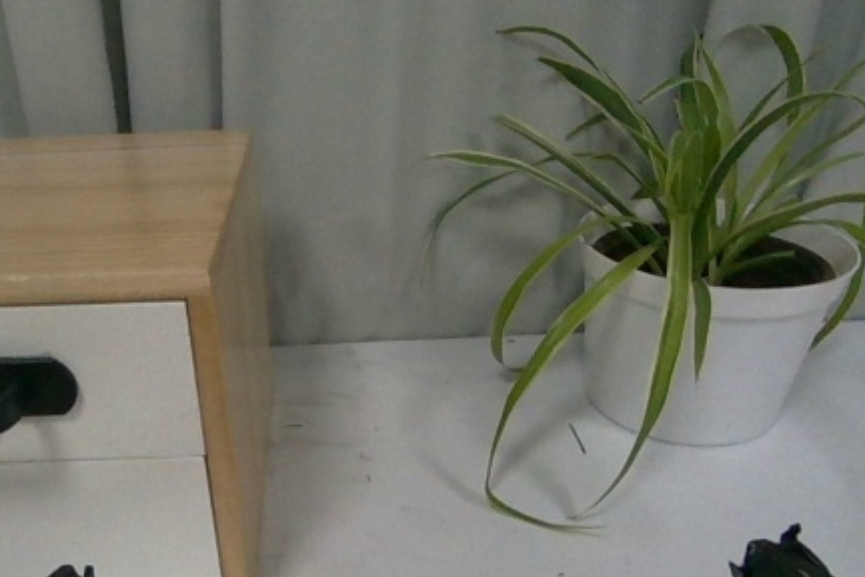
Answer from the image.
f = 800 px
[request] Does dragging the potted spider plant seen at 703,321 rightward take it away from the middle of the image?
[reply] yes
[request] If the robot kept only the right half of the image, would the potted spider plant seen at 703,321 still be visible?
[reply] yes
